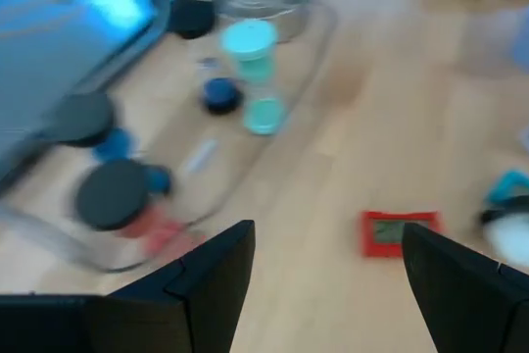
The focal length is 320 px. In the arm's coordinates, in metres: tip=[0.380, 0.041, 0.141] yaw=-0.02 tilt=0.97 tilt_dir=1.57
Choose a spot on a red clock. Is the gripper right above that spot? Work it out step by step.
Red clock: pixel (383, 225)
Going straight down, the gripper lands at: (317, 325)
Error right in the image: about 0.056 m
Error up in the image: about 0.071 m
Image right, in the arm's axes = (cos(yaw), sin(yaw)) = (cos(-0.02), sin(-0.02)) = (1.000, -0.020)
Image up, in the arm's axes = (-sin(yaw), cos(yaw)) = (0.020, 1.000)
Move = error right * image right + error up * image up = 0.056 * (1.000, -0.020) + 0.071 * (0.020, 1.000) = (0.057, 0.070) m
Target = tip + move = (0.380, 0.041) + (0.057, 0.070) = (0.437, 0.111) m
Distance to move = sqrt(0.057^2 + 0.070^2) = 0.090 m
Lined up (within 0.02 m)? 0.090 >= 0.02, so no
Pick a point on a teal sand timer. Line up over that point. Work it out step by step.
Teal sand timer: pixel (250, 37)
Going straight down, the gripper lands at: (317, 325)
Error right in the image: about -0.050 m
Error up in the image: about 0.193 m
Image right, in the arm's axes = (cos(yaw), sin(yaw)) = (cos(-0.02), sin(-0.02)) = (1.000, -0.020)
Image up, in the arm's axes = (-sin(yaw), cos(yaw)) = (0.020, 1.000)
Move = error right * image right + error up * image up = -0.050 * (1.000, -0.020) + 0.193 * (0.020, 1.000) = (-0.046, 0.194) m
Target = tip + move = (0.380, 0.041) + (-0.046, 0.194) = (0.334, 0.235) m
Distance to move = sqrt((-0.046)^2 + 0.194^2) = 0.199 m
Already lined up (within 0.02 m)? 0.199 >= 0.02, so no
